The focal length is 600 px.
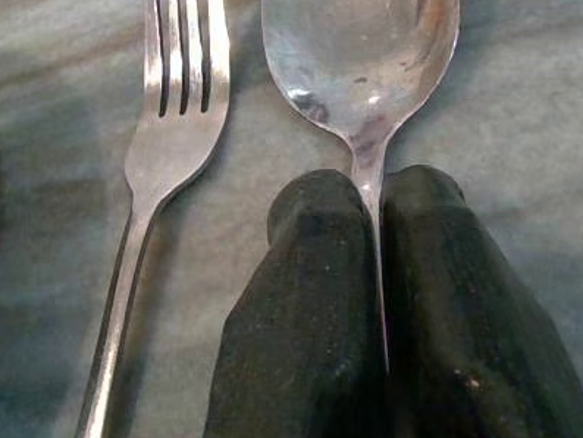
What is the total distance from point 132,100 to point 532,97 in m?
0.086

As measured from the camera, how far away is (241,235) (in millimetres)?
109

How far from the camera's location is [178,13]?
0.133 meters

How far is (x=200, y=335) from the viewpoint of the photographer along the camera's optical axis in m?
0.105

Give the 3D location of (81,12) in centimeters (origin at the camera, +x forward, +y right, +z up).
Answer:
(15.6, -5.6, 5.5)

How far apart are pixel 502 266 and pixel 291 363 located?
3.3 cm

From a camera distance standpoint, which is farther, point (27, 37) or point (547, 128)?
point (27, 37)

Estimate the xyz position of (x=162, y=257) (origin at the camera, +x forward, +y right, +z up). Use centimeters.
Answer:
(11.4, -2.4, -0.7)

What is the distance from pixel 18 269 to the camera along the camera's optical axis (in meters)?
0.128

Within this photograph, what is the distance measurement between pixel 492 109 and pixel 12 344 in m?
0.101

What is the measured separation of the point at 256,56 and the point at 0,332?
0.076m

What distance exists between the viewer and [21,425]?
112mm

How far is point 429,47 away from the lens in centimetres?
11.3

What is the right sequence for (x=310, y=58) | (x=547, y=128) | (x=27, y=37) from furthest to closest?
(x=27, y=37) → (x=310, y=58) → (x=547, y=128)

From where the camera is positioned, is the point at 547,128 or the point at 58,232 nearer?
the point at 547,128

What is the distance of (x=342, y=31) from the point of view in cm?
11.8

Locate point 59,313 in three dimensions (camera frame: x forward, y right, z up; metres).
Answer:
(0.119, -0.045, -0.018)

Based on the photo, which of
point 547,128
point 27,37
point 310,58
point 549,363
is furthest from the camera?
point 27,37

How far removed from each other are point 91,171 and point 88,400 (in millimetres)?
50

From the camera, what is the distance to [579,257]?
87 millimetres

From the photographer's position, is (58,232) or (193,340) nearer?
(193,340)

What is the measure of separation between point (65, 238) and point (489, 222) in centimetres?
8.5

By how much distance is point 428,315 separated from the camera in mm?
66
